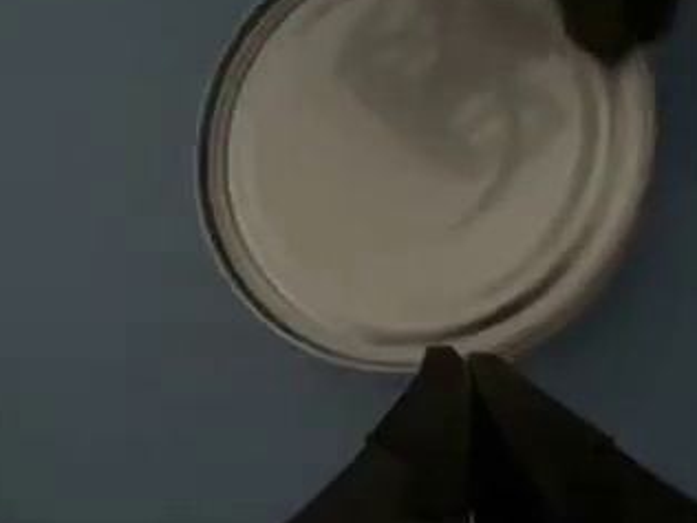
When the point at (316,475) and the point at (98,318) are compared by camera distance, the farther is the point at (98,318).
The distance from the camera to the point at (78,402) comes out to 18.6 cm.
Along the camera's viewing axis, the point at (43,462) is 18.7 cm out.
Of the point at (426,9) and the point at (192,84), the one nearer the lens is the point at (426,9).
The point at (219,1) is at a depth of 19.2 cm.
